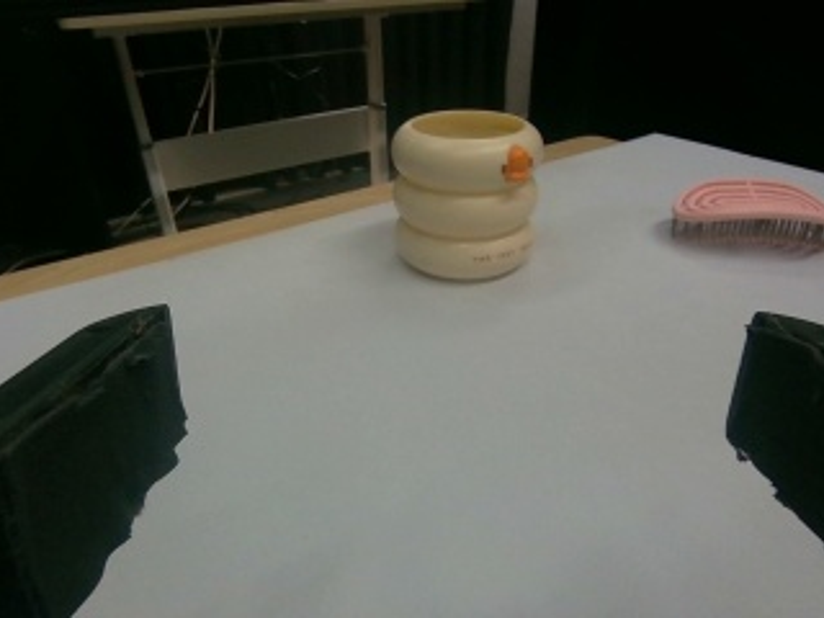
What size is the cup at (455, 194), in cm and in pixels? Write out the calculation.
Physical size ≈ 9.4 cm
Edge pixels: (394, 191), (533, 200)
Size in pixels = √((533 - 394)² + (200 - 191)²) = 139 px
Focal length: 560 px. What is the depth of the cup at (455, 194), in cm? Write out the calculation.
Depth = focal length × physical size / size in pixels = 560 × 9.4 / 139 = 37.9 cm
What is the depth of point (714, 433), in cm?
26.6
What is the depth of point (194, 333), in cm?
34.9
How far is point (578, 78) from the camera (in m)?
1.380
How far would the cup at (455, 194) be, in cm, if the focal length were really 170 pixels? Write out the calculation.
Depth = focal length × physical size / size in pixels = 170 × 9.4 / 139 = 11.5 cm
